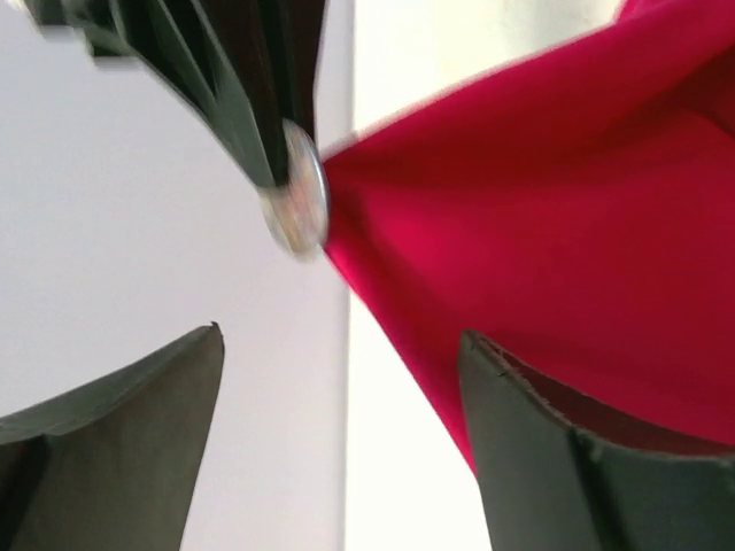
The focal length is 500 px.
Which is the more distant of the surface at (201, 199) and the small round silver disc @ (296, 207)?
The surface at (201, 199).
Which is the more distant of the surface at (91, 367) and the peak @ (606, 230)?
The surface at (91, 367).
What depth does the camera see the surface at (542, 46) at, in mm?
327 mm.
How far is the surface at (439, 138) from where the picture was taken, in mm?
153 mm.
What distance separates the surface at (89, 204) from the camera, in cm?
55.2 cm.
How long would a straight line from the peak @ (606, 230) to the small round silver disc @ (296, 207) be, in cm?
10.8 cm.
